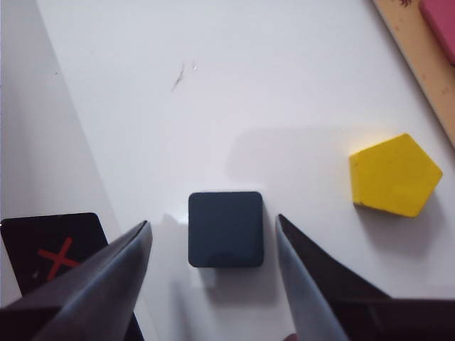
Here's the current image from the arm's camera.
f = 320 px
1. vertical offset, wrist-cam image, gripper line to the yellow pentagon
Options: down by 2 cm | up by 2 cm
up by 2 cm
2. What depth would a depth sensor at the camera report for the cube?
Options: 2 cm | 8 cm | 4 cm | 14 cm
14 cm
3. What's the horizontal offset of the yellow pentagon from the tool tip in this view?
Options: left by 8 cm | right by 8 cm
right by 8 cm
